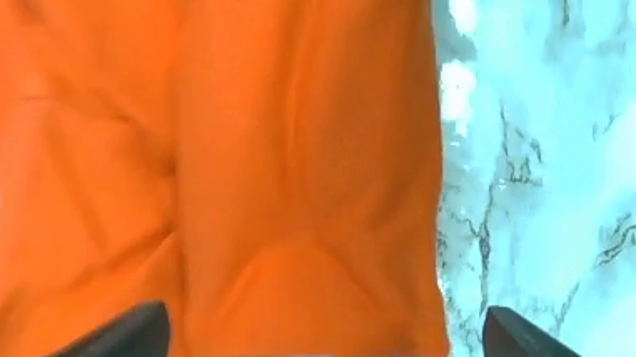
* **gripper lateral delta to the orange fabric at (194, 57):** Left by 4.0 cm.
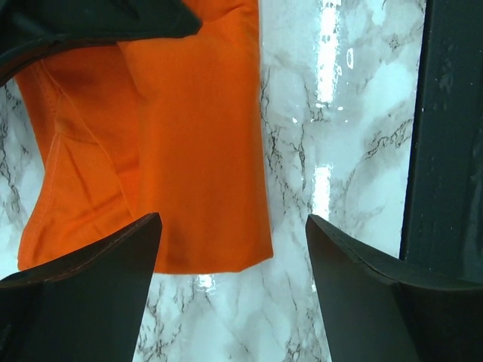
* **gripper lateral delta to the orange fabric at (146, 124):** Left by 5.0 cm.
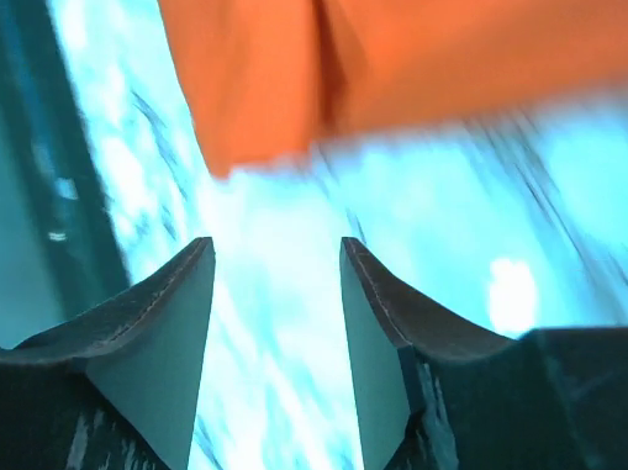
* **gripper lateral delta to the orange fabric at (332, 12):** Right by 2.0 cm.
